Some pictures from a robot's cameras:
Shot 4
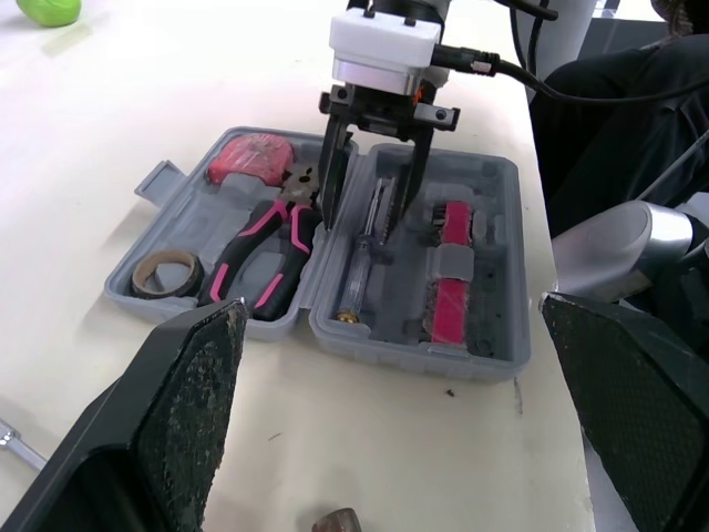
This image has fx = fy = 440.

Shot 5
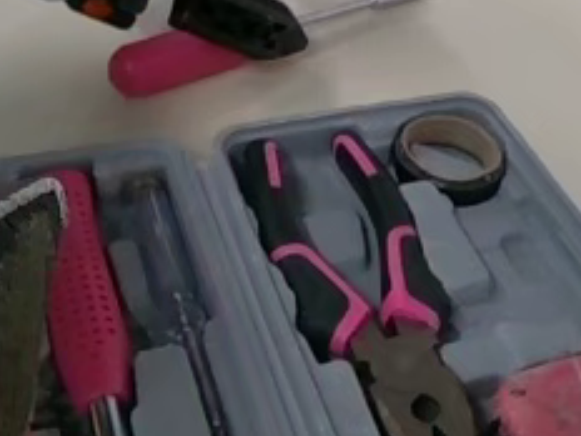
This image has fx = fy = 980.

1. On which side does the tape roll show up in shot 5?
right
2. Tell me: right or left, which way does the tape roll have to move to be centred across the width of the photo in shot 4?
right
